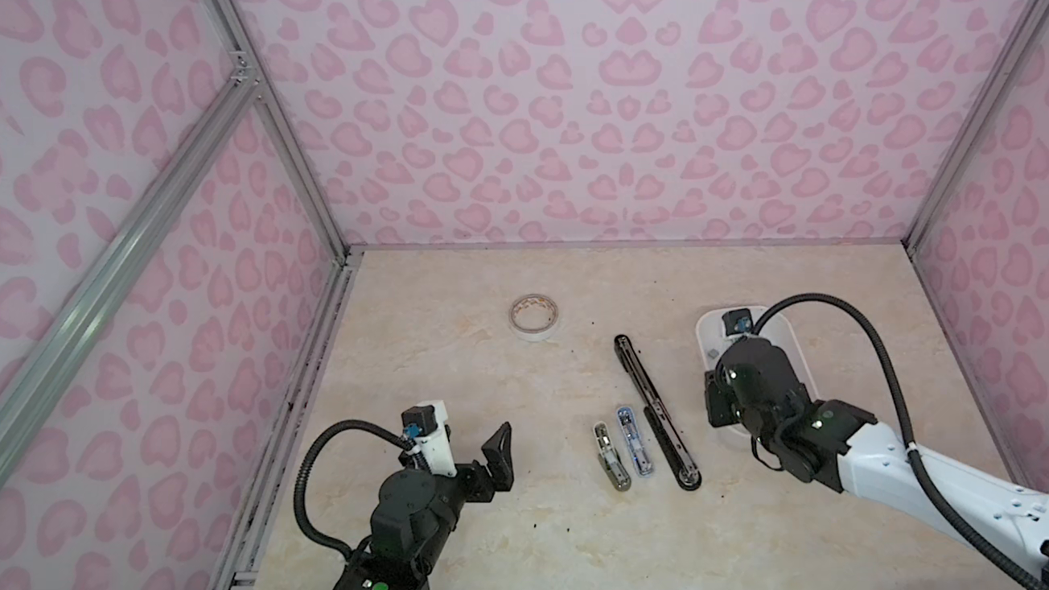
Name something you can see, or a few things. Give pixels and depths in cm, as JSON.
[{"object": "white mini stapler", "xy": [608, 456], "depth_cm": 91.9}, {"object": "black stapler", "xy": [669, 439], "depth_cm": 93.6}, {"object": "white tape roll", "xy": [532, 317], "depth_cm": 111.8}]
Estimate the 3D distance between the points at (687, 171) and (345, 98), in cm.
61.5
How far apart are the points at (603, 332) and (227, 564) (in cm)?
68.2
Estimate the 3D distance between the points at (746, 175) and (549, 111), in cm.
39.3
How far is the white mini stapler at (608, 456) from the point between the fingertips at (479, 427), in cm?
21.4
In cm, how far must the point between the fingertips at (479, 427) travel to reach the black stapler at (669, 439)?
30.0
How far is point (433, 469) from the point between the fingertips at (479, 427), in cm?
10.3
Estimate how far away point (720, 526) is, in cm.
87.5
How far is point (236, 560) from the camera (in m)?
0.89
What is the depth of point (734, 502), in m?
0.90
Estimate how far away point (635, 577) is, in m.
0.83
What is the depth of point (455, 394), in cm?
102.8
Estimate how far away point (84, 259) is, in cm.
67.1
